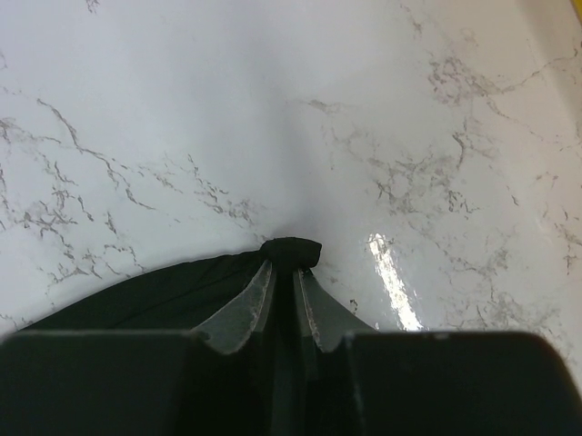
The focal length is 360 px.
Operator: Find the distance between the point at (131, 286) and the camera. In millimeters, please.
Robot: ~158 mm.
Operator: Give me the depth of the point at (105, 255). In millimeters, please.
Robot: ~159 mm.
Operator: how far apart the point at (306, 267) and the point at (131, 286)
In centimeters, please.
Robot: ~8 cm.
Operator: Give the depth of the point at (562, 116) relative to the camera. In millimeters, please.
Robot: ~140 mm.
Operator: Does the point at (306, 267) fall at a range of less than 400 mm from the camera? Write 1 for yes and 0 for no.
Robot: 1
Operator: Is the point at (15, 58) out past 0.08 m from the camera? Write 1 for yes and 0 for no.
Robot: 1
